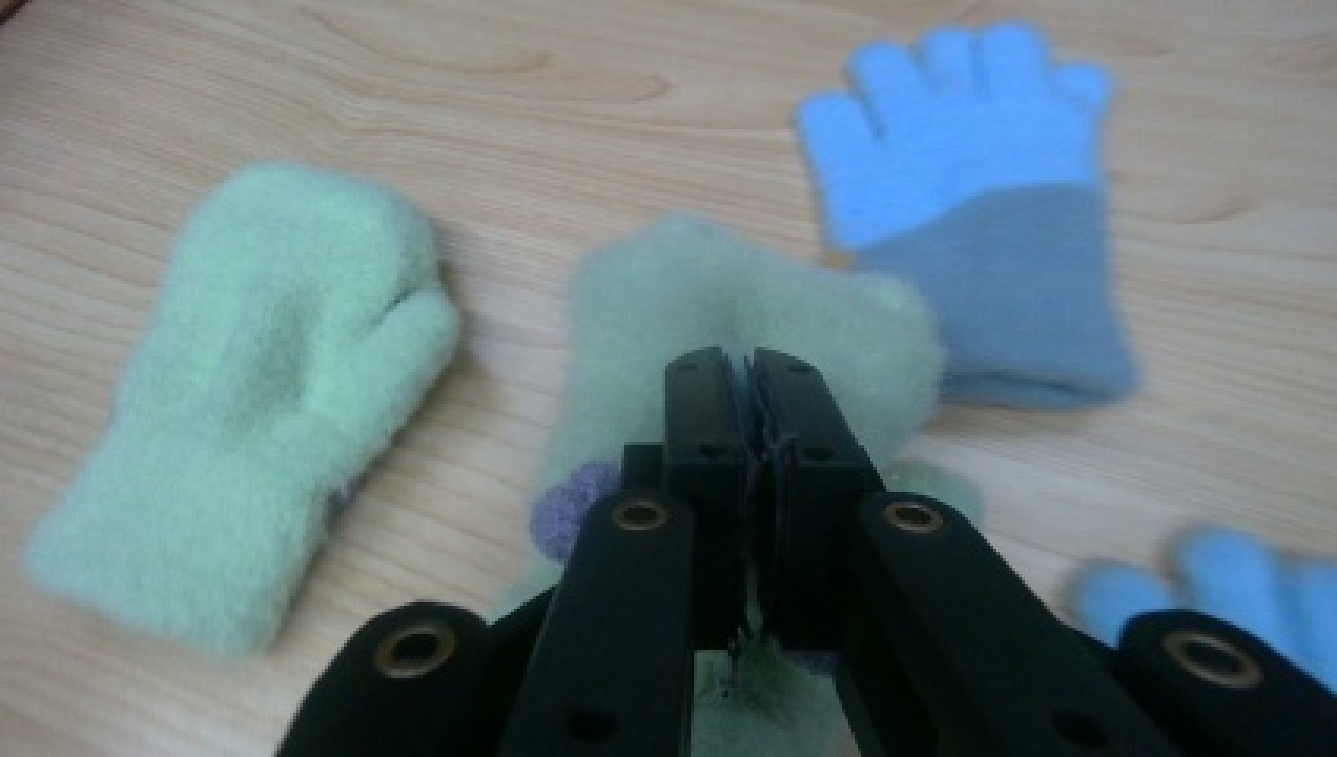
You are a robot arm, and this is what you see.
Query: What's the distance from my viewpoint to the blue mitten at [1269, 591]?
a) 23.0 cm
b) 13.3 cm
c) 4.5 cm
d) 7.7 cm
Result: b
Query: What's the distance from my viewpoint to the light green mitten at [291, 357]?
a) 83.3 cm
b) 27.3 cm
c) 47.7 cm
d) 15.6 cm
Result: d
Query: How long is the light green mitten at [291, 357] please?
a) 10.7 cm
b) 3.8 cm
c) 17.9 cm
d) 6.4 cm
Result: a
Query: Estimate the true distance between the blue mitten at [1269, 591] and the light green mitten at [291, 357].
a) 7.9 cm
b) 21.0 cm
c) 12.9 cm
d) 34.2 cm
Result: b
